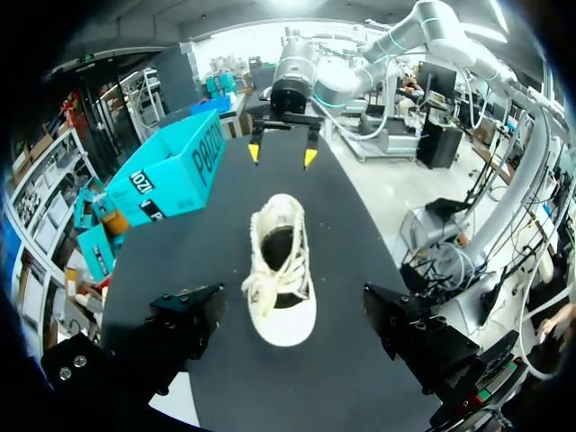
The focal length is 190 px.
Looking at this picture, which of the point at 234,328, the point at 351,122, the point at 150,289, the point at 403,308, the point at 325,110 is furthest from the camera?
the point at 351,122

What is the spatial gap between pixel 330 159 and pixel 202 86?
189.3cm

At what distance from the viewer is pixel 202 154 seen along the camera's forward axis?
449 millimetres

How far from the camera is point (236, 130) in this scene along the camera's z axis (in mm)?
1287

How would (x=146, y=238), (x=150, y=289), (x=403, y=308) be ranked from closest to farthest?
(x=403, y=308)
(x=150, y=289)
(x=146, y=238)

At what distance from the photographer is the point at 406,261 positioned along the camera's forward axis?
0.960 metres

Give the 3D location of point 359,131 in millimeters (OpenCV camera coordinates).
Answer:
(853, -1148, 2141)

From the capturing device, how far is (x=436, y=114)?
1.446 meters

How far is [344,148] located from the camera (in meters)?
2.048

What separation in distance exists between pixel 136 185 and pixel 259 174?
0.337 metres

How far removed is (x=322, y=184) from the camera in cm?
46.5

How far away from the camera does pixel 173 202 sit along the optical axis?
1.323ft

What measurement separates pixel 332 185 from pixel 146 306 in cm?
50.6

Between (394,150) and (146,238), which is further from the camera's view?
(394,150)

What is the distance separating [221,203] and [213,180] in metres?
0.119

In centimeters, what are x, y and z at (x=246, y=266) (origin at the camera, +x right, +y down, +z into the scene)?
(-8.3, 8.1, 32.7)

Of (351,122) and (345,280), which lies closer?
(345,280)

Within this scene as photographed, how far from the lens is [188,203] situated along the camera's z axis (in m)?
0.417

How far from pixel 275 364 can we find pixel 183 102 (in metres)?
1.955

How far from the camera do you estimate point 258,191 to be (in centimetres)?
46.2

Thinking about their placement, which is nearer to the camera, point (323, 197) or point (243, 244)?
point (243, 244)

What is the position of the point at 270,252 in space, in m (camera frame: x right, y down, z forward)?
(-0.033, 0.046, 0.278)

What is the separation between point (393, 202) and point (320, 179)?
1230mm
